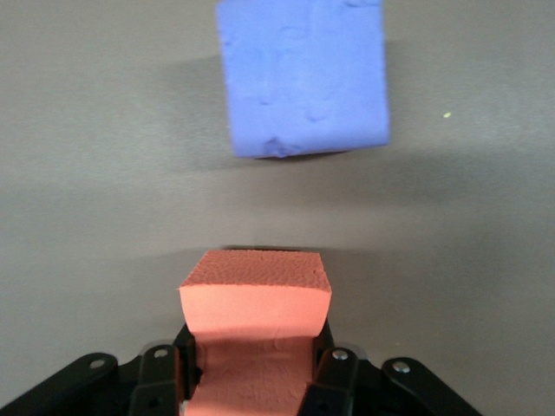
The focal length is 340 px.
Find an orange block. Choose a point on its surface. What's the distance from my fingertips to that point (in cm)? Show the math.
Where the fingertips would meet: at (259, 338), depth: about 16.4 cm
Orange block: at (255, 305), depth: about 13.0 cm
Forward = object depth - fingertip depth = 13.0 - 16.4 = -3.4 cm
Right of the fingertips: about 0.1 cm
Down from the fingertips: about -2.6 cm
Total distance = sqrt(forward^2 + right^2 + down^2) = sqrt((-3.4)^2 + 0.1^2 + (-2.6)^2) = 4.3 cm
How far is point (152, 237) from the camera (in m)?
0.199
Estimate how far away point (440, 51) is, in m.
0.179
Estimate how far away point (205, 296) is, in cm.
12.9
